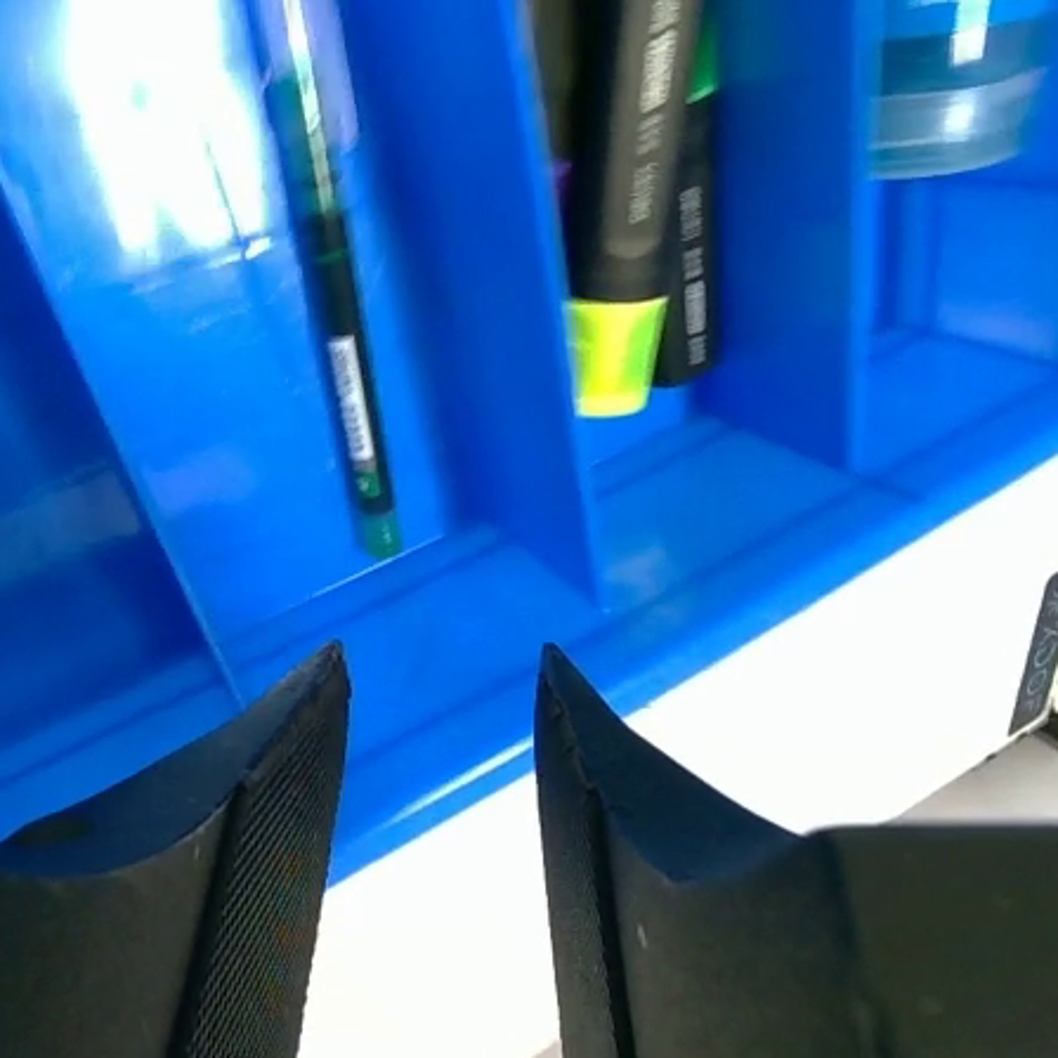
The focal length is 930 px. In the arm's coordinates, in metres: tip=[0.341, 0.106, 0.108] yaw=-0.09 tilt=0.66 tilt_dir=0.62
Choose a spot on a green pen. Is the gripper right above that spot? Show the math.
Green pen: pixel (296, 105)
Where the gripper would land: (257, 478)
Offset right in the picture ≈ 0.016 m
Offset up in the picture ≈ 0.081 m
Picture right, in the arm's axes = (cos(yaw), sin(yaw)) = (cos(-0.09), sin(-0.09)) = (0.996, -0.090)
Picture up, in the arm's axes = (-sin(yaw), cos(yaw)) = (0.090, 0.996)
Move = offset right * picture right + offset up * picture up = 0.016 * (0.996, -0.090) + 0.081 * (0.090, 0.996) = (0.023, 0.079) m
New position = tip + move = (0.341, 0.106) + (0.023, 0.079) = (0.364, 0.185) m
Length of the move = sqrt(0.023^2 + 0.079^2) = 0.082 m
Lined up (within 0.02 m)? 0.082 >= 0.02, so no
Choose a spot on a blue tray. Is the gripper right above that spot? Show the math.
Blue tray: pixel (34, 487)
Where the gripper would land: (257, 478)
Offset right in the picture ≈ -0.048 m
Offset up in the picture ≈ 0.008 m
Picture right, in the arm's axes = (cos(yaw), sin(yaw)) = (cos(-0.09), sin(-0.09)) = (0.996, -0.090)
Picture up, in the arm's axes = (-sin(yaw), cos(yaw)) = (0.090, 0.996)
Move = offset right * picture right + offset up * picture up = -0.048 * (0.996, -0.090) + 0.008 * (0.090, 0.996) = (-0.047, 0.012) m
New position = tip + move = (0.341, 0.106) + (-0.047, 0.012) = (0.294, 0.118) m
Length of the move = sqrt((-0.047)^2 + 0.012^2) = 0.049 m
Lined up (within 0.02 m)? 0.049 >= 0.02, so no
